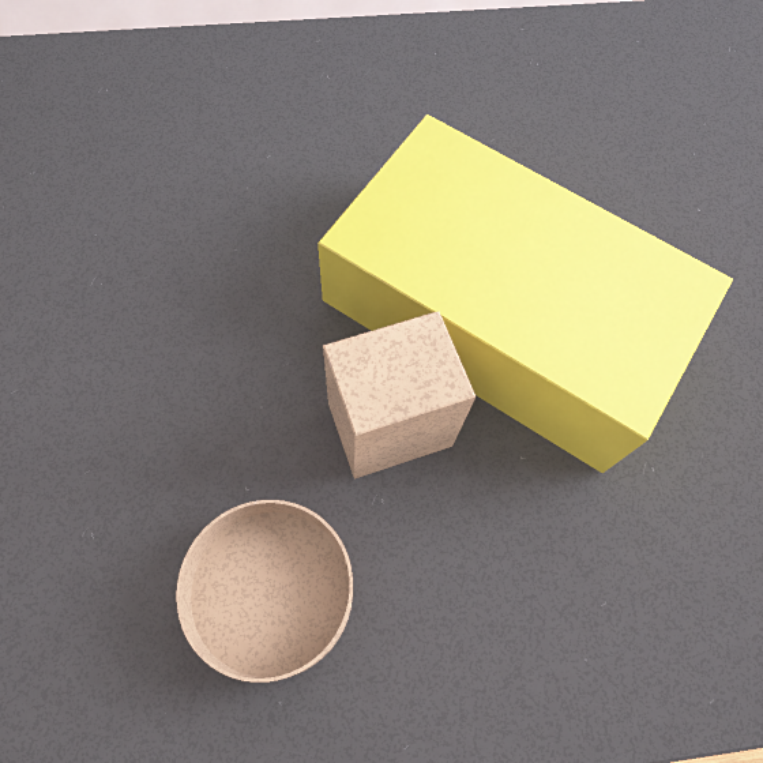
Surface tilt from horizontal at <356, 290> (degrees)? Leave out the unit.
90
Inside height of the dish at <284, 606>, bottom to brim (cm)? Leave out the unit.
2.4
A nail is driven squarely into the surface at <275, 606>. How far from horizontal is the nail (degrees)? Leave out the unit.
90
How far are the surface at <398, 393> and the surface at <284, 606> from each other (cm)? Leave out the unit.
13.2
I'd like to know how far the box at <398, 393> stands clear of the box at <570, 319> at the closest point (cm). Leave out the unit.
0.7
